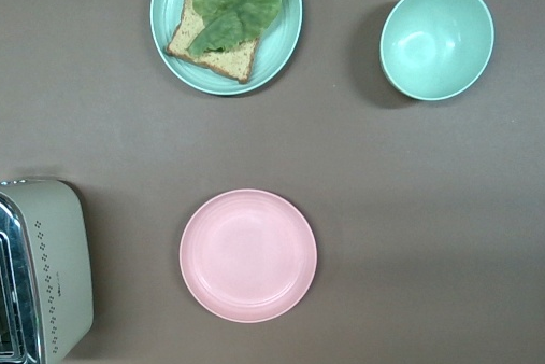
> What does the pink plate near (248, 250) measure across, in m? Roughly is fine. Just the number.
0.20
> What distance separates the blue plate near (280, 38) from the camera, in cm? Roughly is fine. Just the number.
55
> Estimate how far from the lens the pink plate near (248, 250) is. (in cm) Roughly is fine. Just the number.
62
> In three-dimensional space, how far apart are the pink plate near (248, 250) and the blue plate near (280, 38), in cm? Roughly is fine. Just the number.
29
